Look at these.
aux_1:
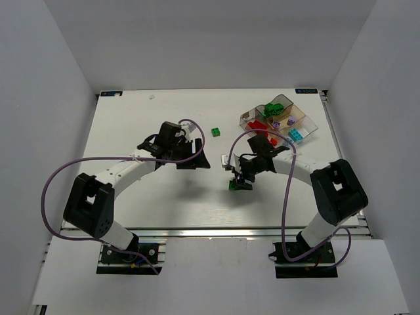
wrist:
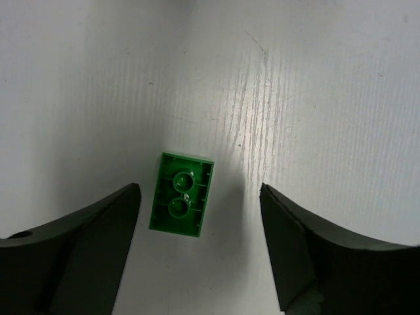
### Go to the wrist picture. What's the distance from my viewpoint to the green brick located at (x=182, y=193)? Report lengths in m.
0.156 m

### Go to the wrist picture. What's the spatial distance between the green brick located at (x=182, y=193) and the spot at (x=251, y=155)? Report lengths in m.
0.055 m

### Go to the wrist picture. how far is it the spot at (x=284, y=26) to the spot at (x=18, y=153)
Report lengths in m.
0.195 m

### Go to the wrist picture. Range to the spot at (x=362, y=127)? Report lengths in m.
0.180 m

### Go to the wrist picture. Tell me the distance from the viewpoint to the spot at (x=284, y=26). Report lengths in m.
0.170 m

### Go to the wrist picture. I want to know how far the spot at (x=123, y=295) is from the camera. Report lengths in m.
0.181 m

